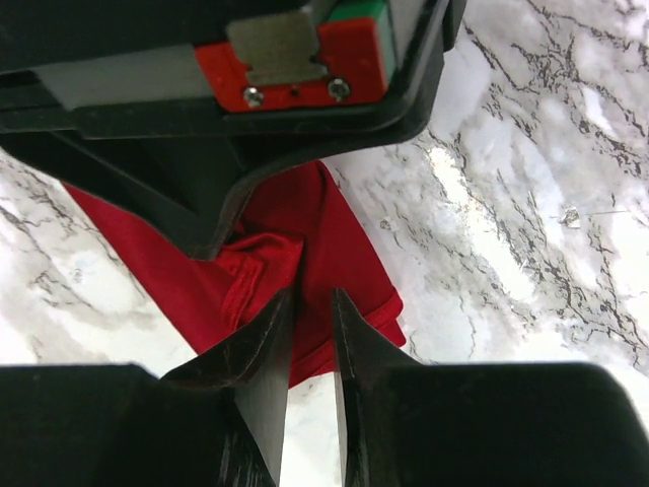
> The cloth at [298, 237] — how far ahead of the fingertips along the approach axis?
2.1 cm.
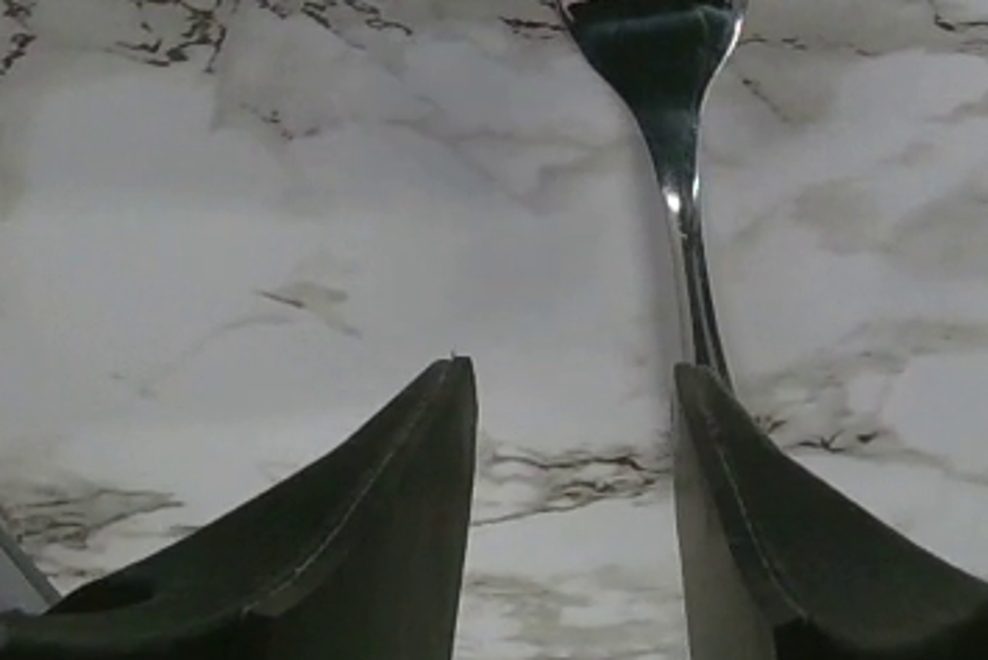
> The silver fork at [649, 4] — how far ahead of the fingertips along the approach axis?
4.0 cm.
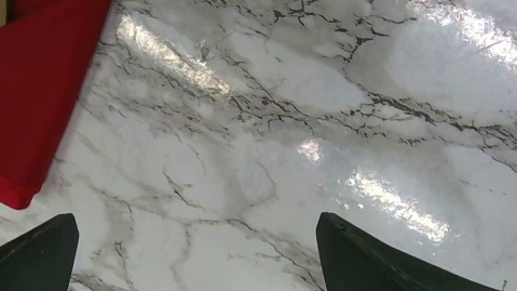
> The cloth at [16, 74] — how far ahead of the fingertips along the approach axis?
11.9 cm.
